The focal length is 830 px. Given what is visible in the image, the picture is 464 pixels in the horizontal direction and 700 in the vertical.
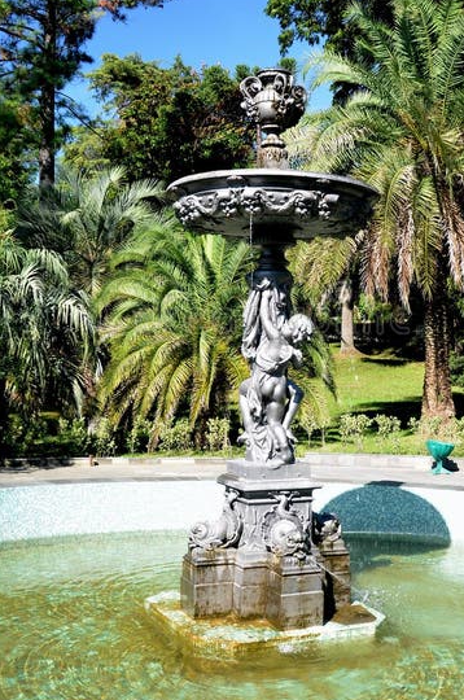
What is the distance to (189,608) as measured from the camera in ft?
20.5

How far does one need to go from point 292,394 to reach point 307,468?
1.96ft

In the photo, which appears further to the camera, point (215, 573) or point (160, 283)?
point (160, 283)

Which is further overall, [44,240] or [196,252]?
[44,240]

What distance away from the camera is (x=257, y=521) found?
20.8 ft

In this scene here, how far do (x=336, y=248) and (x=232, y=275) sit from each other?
2.21m

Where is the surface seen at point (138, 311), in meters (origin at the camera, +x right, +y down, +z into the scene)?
(-1.92, -0.79, 17.11)

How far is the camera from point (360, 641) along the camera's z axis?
5.93 m

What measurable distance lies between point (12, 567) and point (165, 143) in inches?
1015

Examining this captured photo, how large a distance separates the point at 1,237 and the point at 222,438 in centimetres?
566

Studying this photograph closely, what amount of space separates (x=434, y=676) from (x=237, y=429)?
11.9m

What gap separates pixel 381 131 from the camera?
16441mm

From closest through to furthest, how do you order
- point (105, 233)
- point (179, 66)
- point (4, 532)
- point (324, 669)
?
point (324, 669), point (4, 532), point (105, 233), point (179, 66)

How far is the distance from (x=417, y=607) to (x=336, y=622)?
99 cm

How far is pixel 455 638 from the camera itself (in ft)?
19.4

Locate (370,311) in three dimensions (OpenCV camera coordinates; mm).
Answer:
(3815, -1058, 22667)

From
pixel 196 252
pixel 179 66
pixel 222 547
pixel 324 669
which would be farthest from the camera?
pixel 179 66

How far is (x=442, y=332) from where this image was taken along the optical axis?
1714 cm

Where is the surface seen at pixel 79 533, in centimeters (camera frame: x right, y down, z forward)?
(-178, 215, 1000)

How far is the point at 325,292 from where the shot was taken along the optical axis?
17.3 m

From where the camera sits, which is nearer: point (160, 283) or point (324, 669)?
point (324, 669)

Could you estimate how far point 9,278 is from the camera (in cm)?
1517

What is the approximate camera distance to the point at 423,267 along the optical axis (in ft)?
50.3
